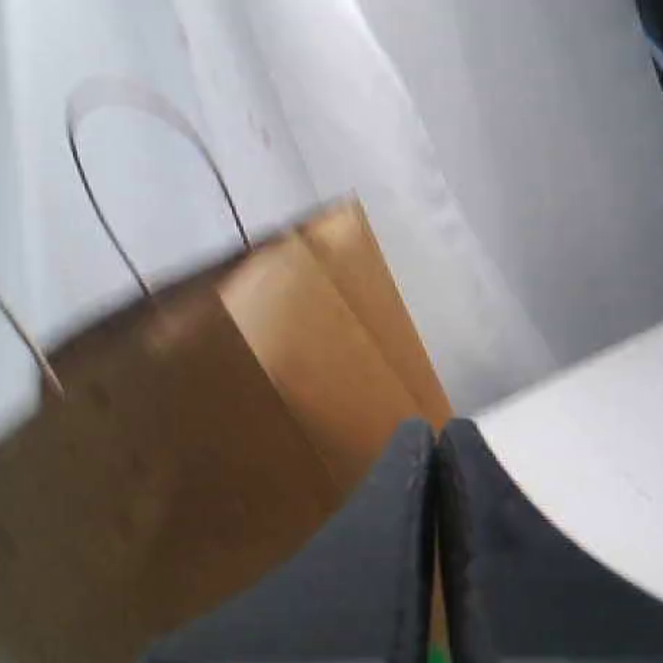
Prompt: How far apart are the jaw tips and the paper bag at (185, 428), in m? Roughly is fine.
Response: 0.21 m from the fingertips.

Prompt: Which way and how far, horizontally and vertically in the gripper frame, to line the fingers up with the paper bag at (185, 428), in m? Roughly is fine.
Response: Move 0.10 m left and 0.08 m down.

